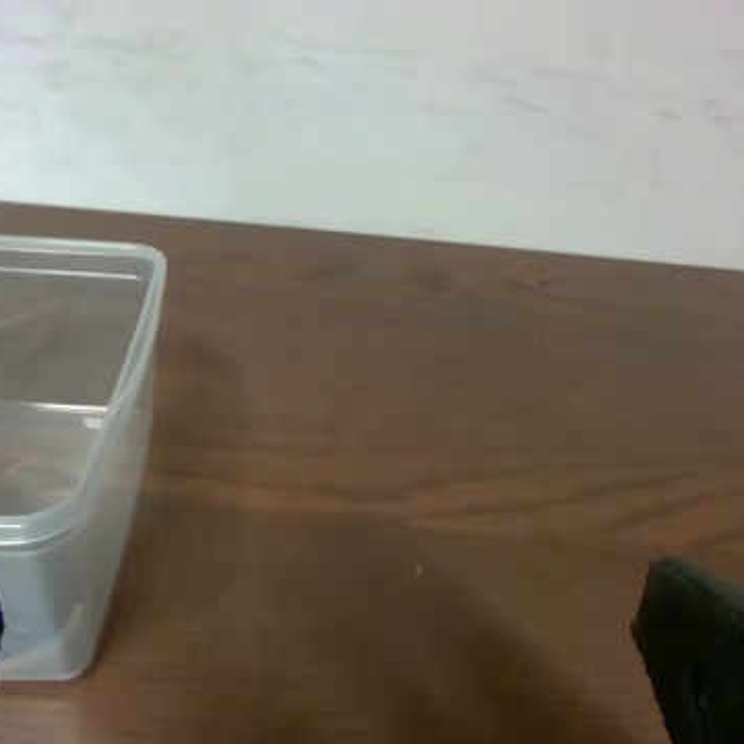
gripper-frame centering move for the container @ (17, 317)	left 154mm / down 48mm
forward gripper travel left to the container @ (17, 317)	253mm
